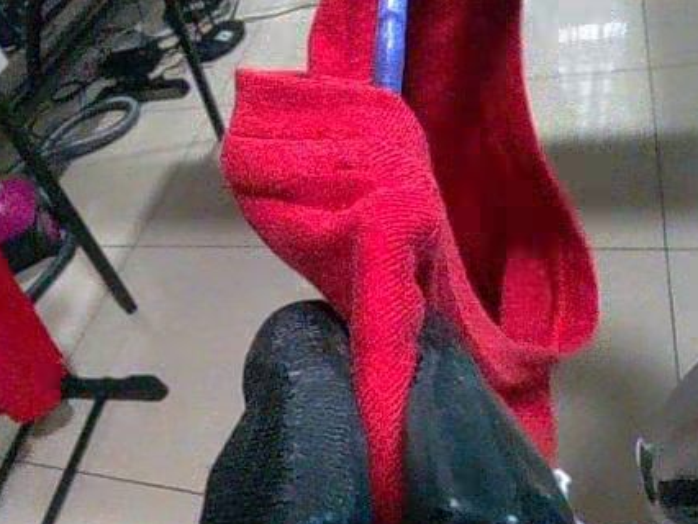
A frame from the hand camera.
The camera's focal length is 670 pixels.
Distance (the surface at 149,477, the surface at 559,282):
1.005m
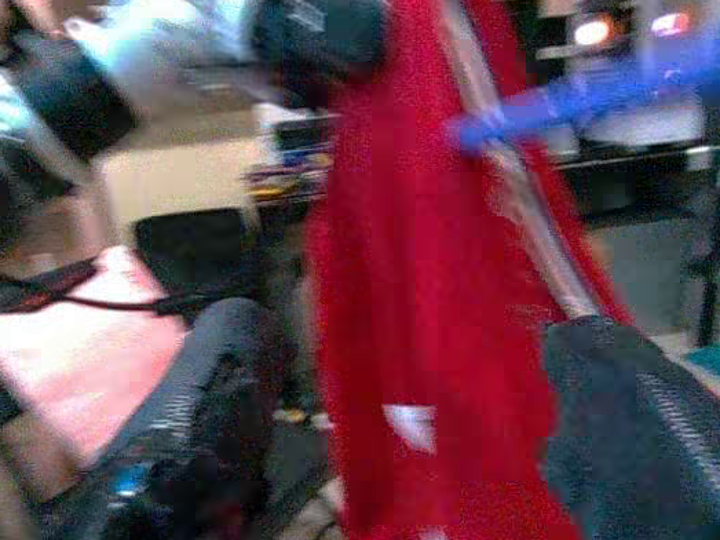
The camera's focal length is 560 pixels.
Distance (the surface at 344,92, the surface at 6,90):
0.181m
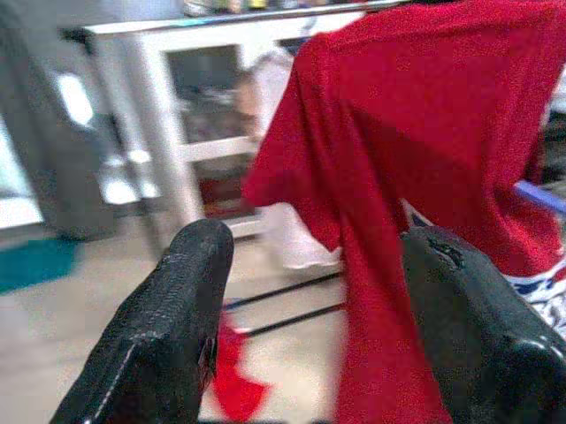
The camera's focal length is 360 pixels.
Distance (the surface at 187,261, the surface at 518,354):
0.060m
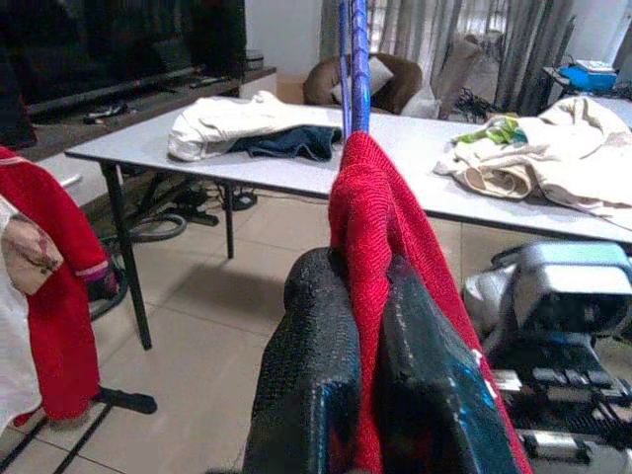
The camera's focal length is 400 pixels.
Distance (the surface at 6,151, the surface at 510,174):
0.946m
